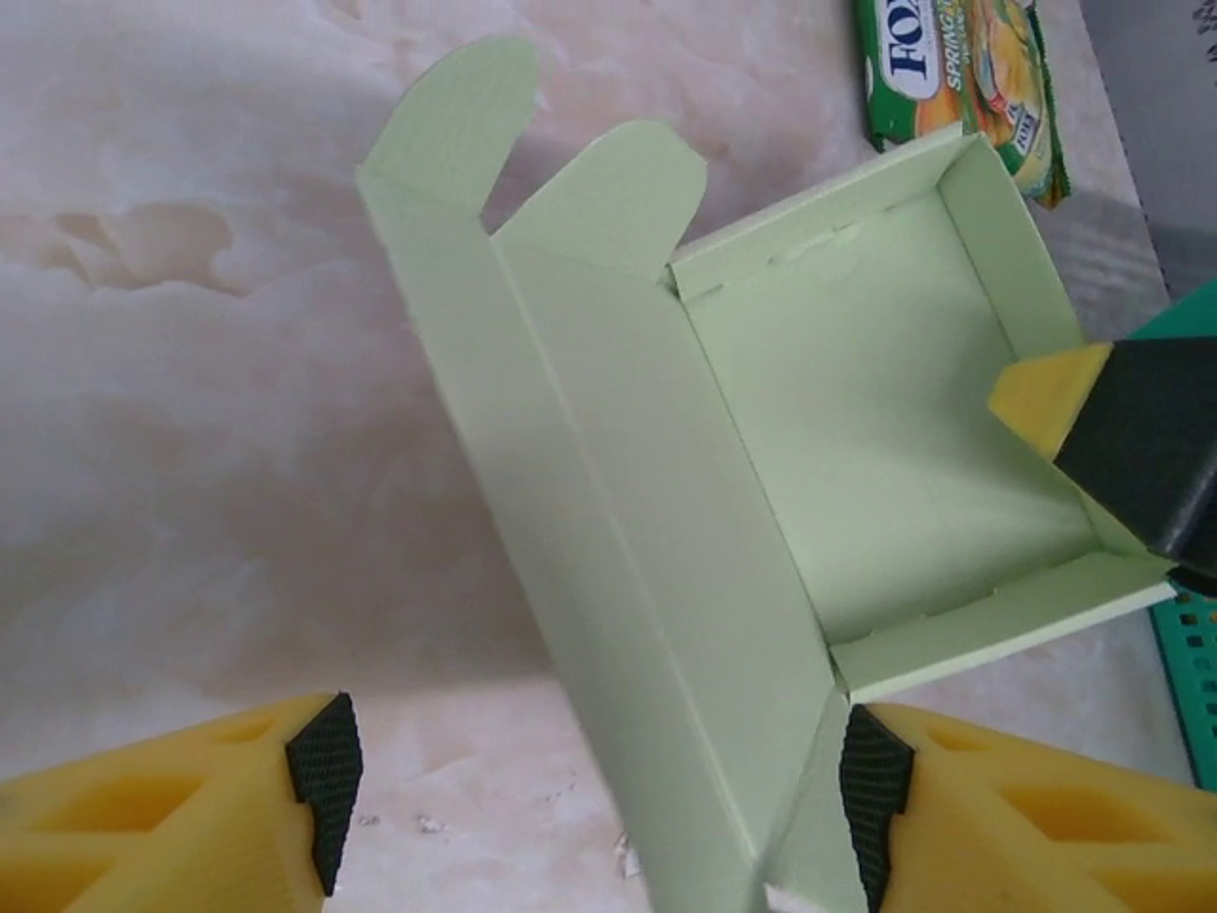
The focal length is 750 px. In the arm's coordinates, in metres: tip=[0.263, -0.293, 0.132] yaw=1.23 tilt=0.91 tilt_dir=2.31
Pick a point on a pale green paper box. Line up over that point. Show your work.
Pale green paper box: at (856, 419)
Spot straight below the gripper: (359, 720)
Error right in the image ≈ 0.153 m
Error up in the image ≈ 0.101 m
Image right, in the arm's axes = (cos(yaw), sin(yaw)) = (cos(1.23), sin(1.23)) = (0.334, 0.942)
Image up, in the arm's axes = (-sin(yaw), cos(yaw)) = (-0.942, 0.334)
Move = error right × image right + error up × image up = 0.153 × (0.334, 0.942) + 0.101 × (-0.942, 0.334) = (-0.044, 0.178) m
New position = tip + move = (0.263, -0.293) + (-0.044, 0.178) = (0.219, -0.115) m
Distance to move = √((-0.044)² + 0.178²) = 0.183 m
Lined up to begin with (within 0.02 m)? 0.183 ≥ 0.02, so no
